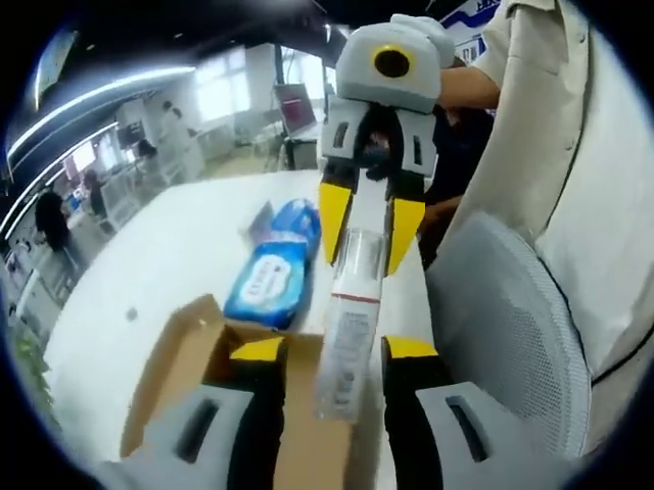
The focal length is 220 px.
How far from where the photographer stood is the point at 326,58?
4.083ft

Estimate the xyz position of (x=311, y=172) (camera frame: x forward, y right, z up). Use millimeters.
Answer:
(769, -88, 264)

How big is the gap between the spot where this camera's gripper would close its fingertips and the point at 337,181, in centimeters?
9.0

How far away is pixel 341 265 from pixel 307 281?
26.5 cm

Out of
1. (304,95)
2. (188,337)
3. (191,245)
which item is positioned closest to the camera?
(188,337)

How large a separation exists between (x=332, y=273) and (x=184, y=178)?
3.508 m

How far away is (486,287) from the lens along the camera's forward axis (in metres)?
0.239

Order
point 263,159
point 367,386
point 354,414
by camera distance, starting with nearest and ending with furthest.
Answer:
1. point 354,414
2. point 367,386
3. point 263,159

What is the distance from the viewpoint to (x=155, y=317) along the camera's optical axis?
30.7cm

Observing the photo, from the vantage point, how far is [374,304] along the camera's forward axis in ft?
0.372

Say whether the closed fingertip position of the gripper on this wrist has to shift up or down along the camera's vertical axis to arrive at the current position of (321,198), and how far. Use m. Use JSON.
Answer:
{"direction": "up", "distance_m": 0.078}

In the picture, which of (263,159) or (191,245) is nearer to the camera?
(191,245)

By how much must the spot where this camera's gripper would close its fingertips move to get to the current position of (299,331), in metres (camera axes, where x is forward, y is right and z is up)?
(0.176, -0.049, -0.081)

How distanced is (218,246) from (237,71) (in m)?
4.701

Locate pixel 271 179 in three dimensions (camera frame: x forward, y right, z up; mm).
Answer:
(759, -237, 239)

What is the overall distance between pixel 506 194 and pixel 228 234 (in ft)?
1.915

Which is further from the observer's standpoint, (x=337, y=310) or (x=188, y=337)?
(x=188, y=337)

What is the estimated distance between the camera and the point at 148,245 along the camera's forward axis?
0.505 m

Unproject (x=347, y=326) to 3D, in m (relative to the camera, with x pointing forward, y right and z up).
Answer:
(0.109, 0.007, -0.044)

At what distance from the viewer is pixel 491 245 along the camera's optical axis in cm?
24.4

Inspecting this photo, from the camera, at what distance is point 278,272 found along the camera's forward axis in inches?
13.73

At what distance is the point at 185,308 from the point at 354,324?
0.906ft

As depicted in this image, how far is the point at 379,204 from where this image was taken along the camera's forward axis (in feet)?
1.820

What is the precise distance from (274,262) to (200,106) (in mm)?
5322

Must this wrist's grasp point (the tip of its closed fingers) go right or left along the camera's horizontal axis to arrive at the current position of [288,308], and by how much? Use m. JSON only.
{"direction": "left", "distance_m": 0.063}

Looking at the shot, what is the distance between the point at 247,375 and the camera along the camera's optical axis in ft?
0.217
